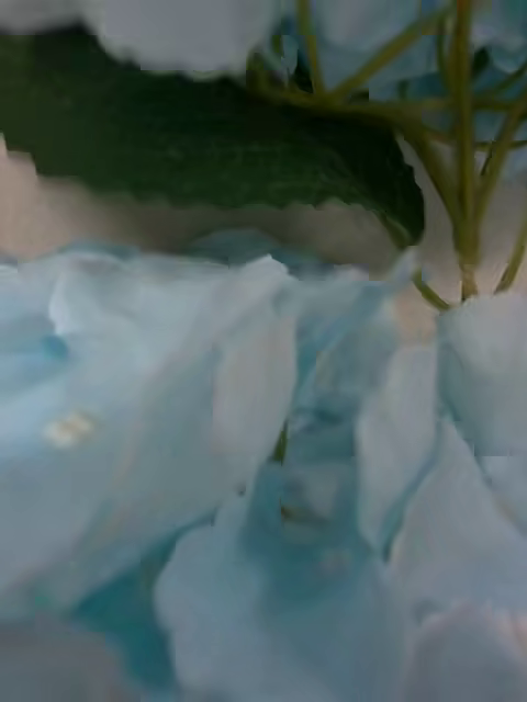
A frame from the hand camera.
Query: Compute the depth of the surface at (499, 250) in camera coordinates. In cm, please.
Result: 12.8
